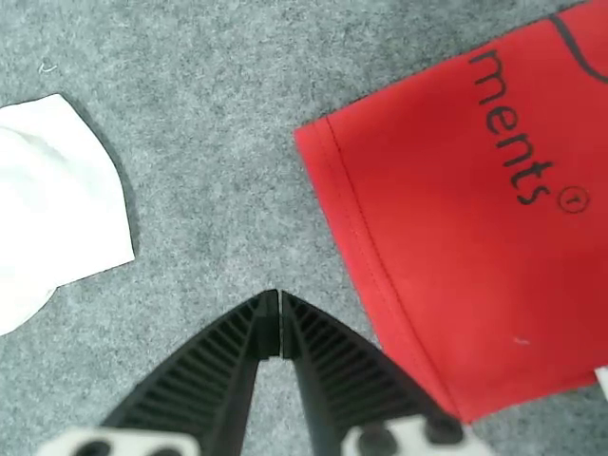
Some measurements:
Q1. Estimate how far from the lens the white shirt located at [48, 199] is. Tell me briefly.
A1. The estimated depth of the white shirt located at [48, 199] from the camera is 21.4 cm.

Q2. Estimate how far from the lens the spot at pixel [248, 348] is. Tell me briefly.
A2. The estimated depth of the spot at pixel [248, 348] from the camera is 10.7 cm.

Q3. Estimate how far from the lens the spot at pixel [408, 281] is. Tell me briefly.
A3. The estimated depth of the spot at pixel [408, 281] from the camera is 18.7 cm.

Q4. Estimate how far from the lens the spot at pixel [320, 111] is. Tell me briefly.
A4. The estimated depth of the spot at pixel [320, 111] from the camera is 20.1 cm.

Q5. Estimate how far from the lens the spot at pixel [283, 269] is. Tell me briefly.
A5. The estimated depth of the spot at pixel [283, 269] from the camera is 20.7 cm.

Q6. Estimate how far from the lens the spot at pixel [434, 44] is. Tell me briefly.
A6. The estimated depth of the spot at pixel [434, 44] from the camera is 19.0 cm.

